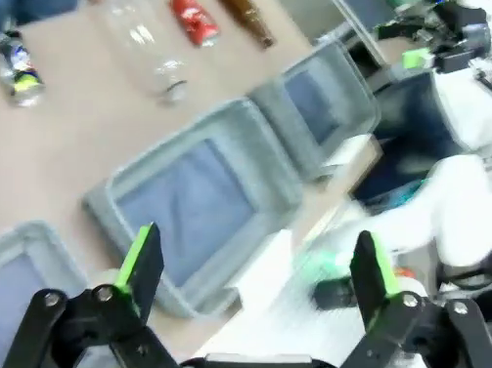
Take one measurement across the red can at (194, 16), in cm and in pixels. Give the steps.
True size ≈ 5.4 cm
Opposite edges: (182, 25), (204, 10)
Size in pixels = sqrt((204 - 182)^2 + (25 - 10)^2) = 27 px
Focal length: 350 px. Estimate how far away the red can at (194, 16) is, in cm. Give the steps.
Distance from the camera = focal length * true size / size in pixels = 350 * 5.4 / 27 = 70.0 cm
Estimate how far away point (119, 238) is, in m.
0.408
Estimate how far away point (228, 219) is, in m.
0.585
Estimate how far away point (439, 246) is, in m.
0.662
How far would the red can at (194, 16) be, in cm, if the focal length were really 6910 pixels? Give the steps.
Distance from the camera = focal length * true size / size in pixels = 6910 * 5.4 / 27 = 1382.0 cm
